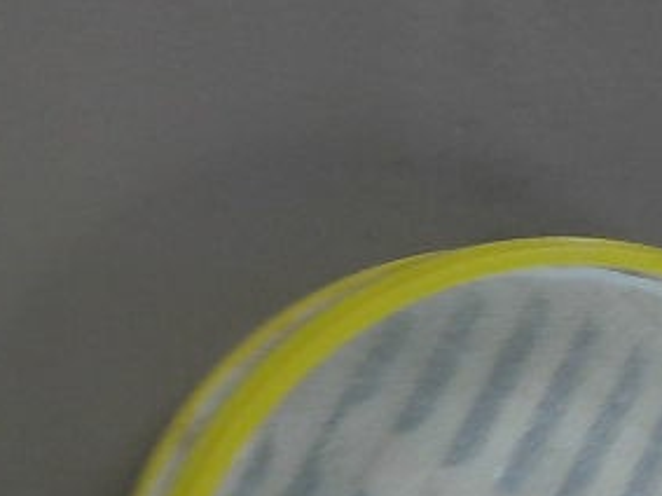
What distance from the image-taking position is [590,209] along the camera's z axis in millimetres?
341

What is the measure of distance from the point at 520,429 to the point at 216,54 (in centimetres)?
13.6

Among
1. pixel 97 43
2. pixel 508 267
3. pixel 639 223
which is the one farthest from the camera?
pixel 639 223

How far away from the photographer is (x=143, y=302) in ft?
1.012

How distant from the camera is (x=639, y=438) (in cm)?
31.5

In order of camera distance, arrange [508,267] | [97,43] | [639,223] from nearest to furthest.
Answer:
1. [508,267]
2. [97,43]
3. [639,223]

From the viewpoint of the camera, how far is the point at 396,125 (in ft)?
1.081

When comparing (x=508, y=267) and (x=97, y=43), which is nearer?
(x=508, y=267)

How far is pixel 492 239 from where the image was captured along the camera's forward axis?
0.333 meters

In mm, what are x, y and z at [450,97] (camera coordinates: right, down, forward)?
(36, -46, 334)

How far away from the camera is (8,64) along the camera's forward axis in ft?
0.994

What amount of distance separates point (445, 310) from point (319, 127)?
0.218 ft

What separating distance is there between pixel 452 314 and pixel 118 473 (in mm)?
103

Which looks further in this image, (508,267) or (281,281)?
(281,281)

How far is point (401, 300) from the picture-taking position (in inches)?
10.82

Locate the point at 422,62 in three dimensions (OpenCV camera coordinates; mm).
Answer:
(27, -57, 333)

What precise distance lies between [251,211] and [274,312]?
3.0 cm

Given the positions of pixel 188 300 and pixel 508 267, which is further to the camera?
pixel 188 300

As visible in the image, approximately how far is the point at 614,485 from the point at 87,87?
7.25 inches

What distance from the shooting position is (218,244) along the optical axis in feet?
1.032

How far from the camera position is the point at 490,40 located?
1.110 ft

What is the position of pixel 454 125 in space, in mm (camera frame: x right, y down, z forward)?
(37, -37, 334)

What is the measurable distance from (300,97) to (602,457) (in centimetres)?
13.1
